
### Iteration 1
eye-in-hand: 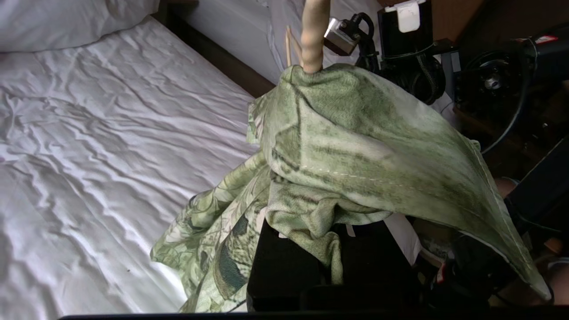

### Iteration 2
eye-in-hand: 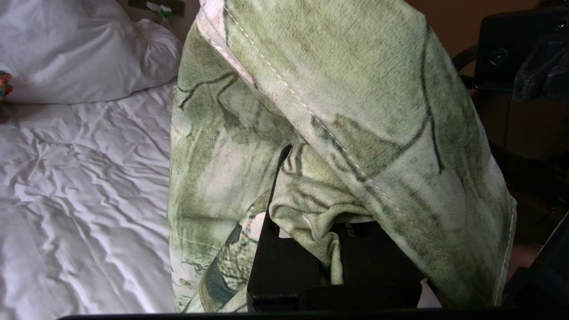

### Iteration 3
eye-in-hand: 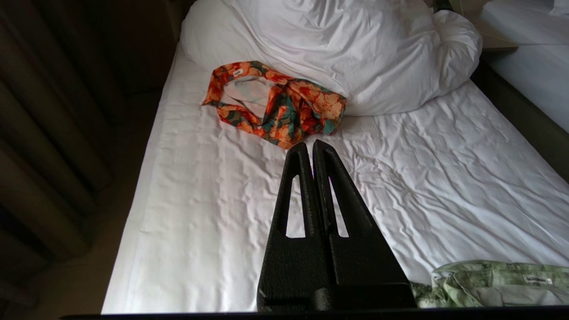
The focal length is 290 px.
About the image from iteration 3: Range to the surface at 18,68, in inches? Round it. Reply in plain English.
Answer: Relative to the camera, the surface at 18,68 sits at a depth of 36 in.
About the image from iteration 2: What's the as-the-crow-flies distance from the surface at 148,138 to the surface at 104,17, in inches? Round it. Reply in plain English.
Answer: In the real scene, the surface at 148,138 and the surface at 104,17 are separated by 16 in, point to point.
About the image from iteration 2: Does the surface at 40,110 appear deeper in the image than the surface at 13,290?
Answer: Yes.
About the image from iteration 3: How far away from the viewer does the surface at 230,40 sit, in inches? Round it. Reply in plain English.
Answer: The scene depth at the surface at 230,40 is 38 in.
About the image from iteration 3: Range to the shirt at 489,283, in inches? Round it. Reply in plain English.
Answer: As far as I can tell, the shirt at 489,283 is 22 in from the camera.
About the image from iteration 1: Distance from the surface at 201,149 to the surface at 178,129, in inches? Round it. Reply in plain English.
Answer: Between the surface at 178,129 and the surface at 201,149, the distance is 3 in.
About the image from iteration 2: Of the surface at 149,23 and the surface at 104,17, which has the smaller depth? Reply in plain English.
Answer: The nearer to the camera, of the surface at 149,23 and the surface at 104,17, is the surface at 104,17.
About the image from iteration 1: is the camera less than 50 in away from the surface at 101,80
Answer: Yes.
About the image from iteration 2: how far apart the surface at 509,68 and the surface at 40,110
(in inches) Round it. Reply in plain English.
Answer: The real-world distance between the surface at 509,68 and the surface at 40,110 is approximately 37 in.
